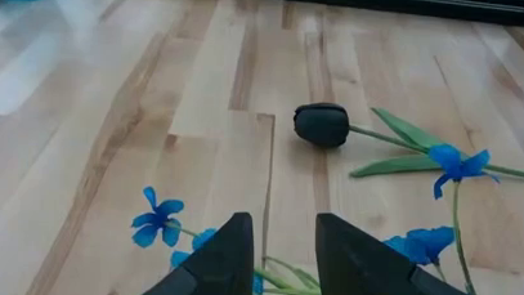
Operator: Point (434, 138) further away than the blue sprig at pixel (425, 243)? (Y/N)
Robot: Y
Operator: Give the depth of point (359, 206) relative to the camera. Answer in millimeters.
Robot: 301 mm or so.
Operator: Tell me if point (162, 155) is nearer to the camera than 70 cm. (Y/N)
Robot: Y
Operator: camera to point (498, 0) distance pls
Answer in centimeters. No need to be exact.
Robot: 61 cm from the camera.
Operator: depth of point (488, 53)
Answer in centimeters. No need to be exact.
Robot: Approximately 52 cm.
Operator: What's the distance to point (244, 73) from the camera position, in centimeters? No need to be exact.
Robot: It's about 43 cm away.
